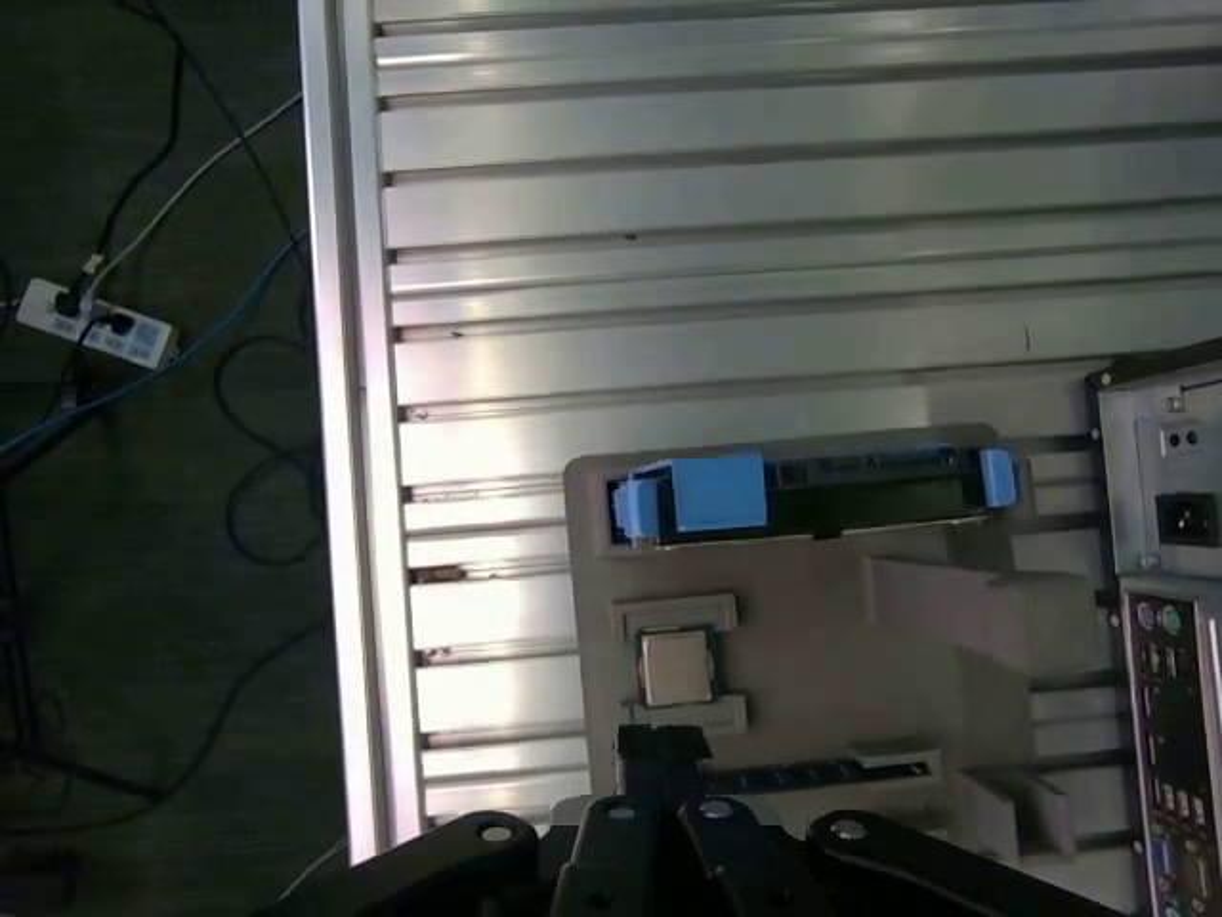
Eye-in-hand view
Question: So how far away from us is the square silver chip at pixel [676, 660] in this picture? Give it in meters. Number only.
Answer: 0.350

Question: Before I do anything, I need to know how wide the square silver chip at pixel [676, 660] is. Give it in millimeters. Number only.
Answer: 33

